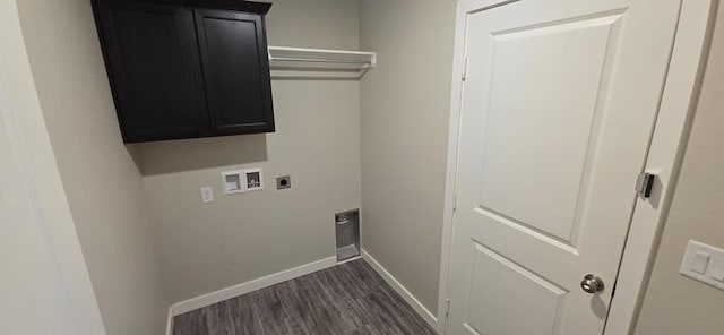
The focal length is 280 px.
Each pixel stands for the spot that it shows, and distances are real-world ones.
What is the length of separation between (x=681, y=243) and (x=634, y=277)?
186 millimetres

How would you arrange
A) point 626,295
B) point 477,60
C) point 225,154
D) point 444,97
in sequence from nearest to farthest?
point 626,295
point 477,60
point 444,97
point 225,154

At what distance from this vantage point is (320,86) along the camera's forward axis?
2.34 meters

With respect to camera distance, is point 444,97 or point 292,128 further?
point 292,128

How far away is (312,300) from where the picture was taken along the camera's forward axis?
236 centimetres

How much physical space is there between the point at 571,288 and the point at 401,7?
1.84 m

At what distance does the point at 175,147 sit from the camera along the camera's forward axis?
1.93m

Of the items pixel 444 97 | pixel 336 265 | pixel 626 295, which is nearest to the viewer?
pixel 626 295

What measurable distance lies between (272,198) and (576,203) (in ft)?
6.71

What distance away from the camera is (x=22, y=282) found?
68 centimetres

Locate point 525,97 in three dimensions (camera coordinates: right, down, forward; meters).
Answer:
(0.71, -0.30, 1.23)

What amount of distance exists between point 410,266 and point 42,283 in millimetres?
2000

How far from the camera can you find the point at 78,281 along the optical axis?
857mm

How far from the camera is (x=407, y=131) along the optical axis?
2.02 meters

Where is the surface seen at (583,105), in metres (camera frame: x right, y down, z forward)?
(0.82, -0.23, 1.05)

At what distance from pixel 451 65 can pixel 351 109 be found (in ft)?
3.68

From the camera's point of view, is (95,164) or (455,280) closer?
(95,164)

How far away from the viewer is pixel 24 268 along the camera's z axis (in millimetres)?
687

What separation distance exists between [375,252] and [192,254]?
1.54m

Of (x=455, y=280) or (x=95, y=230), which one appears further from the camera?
(x=455, y=280)

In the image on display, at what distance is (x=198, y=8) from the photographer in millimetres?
1625

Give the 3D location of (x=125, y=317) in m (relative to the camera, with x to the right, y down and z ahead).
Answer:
(-1.00, 0.63, 1.19)

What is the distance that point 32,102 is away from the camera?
0.73 meters
